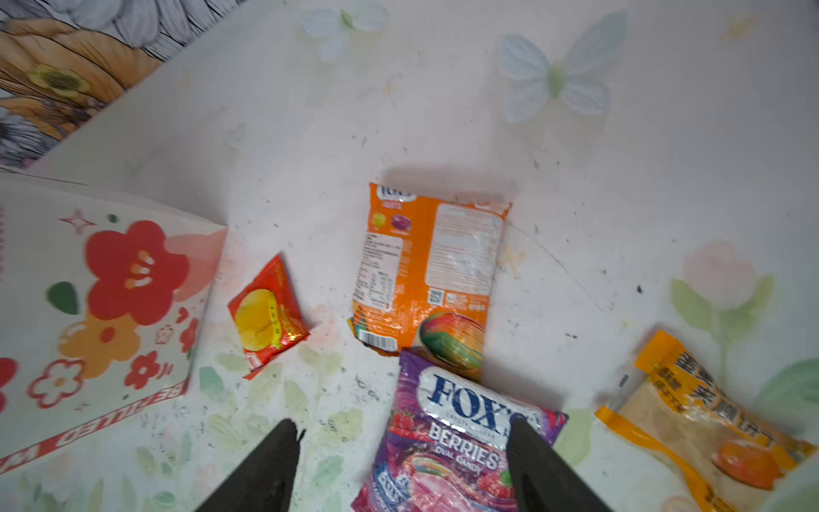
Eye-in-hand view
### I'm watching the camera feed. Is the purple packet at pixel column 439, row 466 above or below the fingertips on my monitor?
Below.

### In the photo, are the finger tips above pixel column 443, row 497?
Yes.

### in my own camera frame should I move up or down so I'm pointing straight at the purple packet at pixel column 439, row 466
Down.

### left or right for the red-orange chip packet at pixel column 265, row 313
Left.

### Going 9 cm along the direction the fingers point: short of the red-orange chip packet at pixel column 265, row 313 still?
Yes.

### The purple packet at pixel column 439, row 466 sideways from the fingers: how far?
Right 3.1 cm.

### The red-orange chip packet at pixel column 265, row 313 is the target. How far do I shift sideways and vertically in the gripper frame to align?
Left 14.0 cm; down 8.7 cm.

